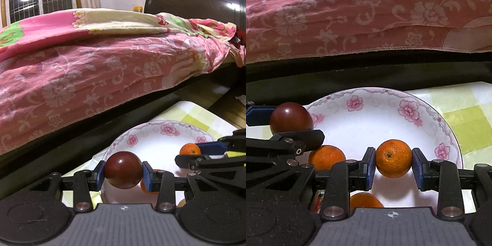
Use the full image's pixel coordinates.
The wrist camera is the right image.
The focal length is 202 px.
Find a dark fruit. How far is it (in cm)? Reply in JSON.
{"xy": [291, 118], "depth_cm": 15.6}
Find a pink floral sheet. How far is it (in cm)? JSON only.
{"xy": [365, 20], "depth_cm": 21.6}
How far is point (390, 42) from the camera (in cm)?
22.8
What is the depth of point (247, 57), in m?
0.22
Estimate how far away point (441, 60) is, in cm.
24.3
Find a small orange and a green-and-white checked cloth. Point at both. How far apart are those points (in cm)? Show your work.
Small orange: pixel (393, 158), depth ≈ 13.3 cm
Green-and-white checked cloth: pixel (474, 129), depth ≈ 21.1 cm
Offset across the image ≈ 9.0 cm
Depth offset = 21.1 - 13.3 = 7.8 cm
Distance = √(offset across the image² + depth offset²) = √(9.0² + 7.8²) = 11.9 cm
